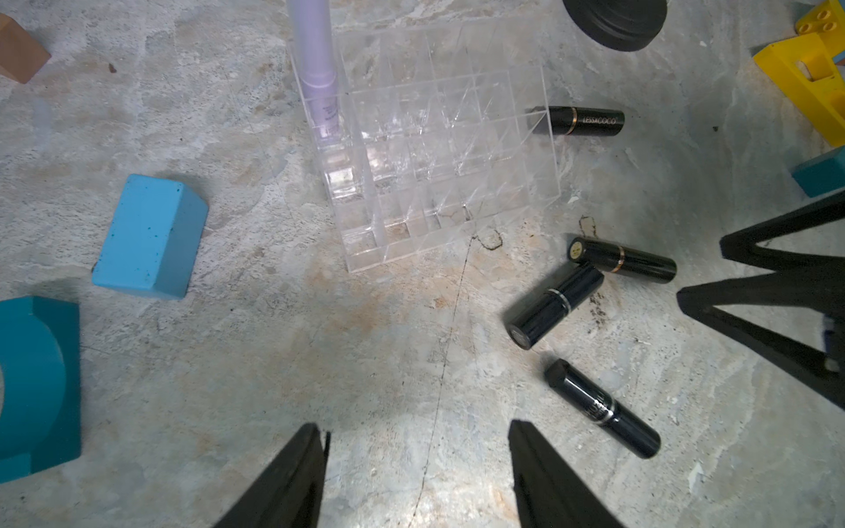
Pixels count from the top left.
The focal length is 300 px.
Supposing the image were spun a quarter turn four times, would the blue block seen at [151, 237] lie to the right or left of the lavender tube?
Left
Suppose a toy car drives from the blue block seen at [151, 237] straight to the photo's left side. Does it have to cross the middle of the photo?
No
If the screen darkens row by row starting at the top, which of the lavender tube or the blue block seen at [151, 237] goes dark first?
The lavender tube
